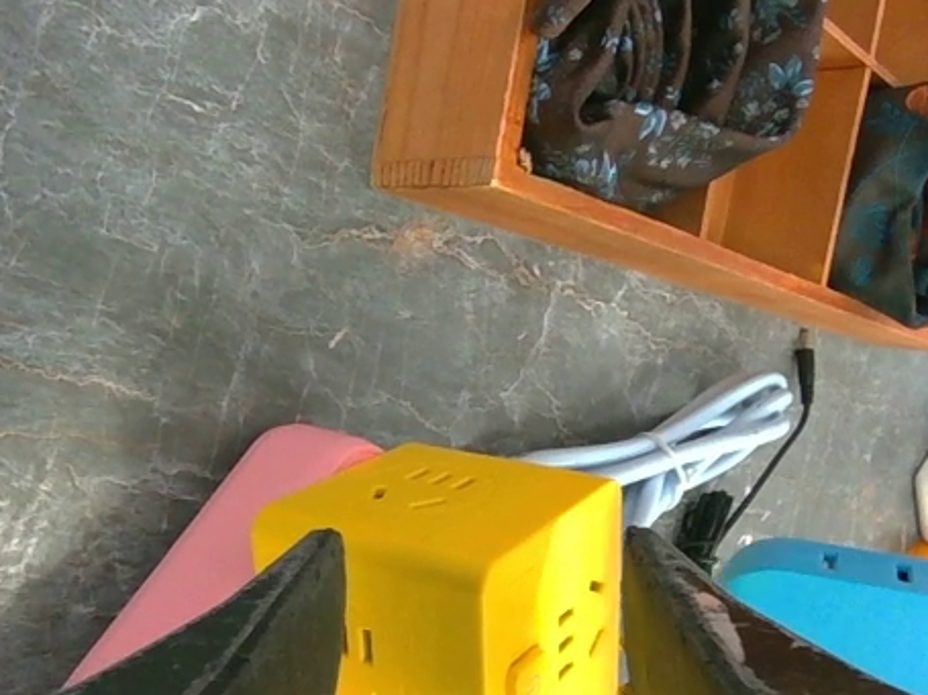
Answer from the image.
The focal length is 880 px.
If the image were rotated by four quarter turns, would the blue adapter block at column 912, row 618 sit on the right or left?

right

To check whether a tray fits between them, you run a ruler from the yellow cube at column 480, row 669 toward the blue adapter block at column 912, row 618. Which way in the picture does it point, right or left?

right

